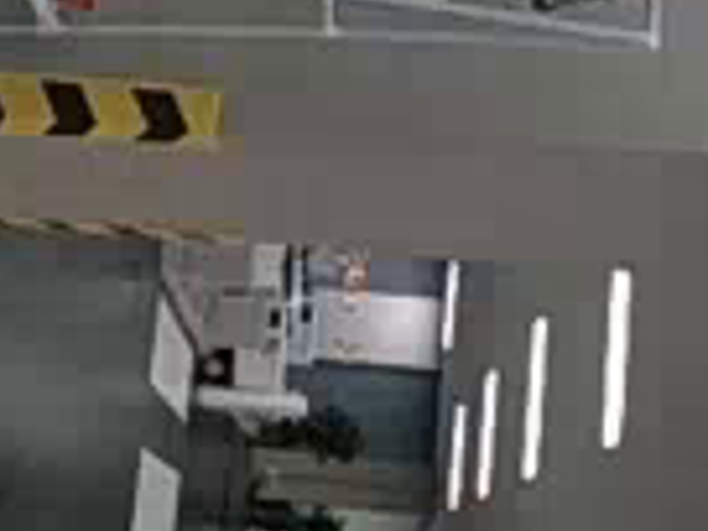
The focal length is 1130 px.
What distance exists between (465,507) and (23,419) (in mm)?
7718

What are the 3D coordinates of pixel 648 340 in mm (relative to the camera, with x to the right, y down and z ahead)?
(1504, 410, 6140)

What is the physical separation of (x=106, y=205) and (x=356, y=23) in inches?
31.87

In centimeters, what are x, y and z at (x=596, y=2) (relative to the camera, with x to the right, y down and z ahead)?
(44.9, -49.6, 230.3)

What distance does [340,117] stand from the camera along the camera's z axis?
2.249m

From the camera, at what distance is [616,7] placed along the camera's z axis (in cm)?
230.8

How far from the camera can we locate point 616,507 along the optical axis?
625.0cm

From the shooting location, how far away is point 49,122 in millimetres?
2271

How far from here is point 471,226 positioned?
2.702 metres

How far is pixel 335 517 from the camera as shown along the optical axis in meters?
13.731

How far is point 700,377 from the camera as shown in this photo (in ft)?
17.025

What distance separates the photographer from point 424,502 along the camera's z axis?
13.689m

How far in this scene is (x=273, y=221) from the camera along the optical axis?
2.770m

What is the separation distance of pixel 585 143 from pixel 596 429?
4.966 m

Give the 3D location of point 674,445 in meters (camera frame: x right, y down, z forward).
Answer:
(1.468, 0.850, 5.452)
